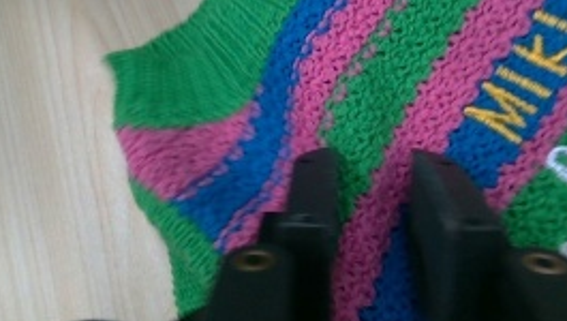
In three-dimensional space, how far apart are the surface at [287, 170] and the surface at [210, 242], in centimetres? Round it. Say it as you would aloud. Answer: two centimetres
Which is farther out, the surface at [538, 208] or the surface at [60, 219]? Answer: the surface at [60, 219]
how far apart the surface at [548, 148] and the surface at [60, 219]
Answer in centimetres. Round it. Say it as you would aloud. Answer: fifteen centimetres
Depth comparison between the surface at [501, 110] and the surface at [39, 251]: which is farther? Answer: the surface at [39, 251]
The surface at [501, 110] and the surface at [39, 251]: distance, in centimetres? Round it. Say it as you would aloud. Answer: fifteen centimetres
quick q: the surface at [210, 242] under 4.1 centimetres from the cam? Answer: no
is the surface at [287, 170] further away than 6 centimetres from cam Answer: yes
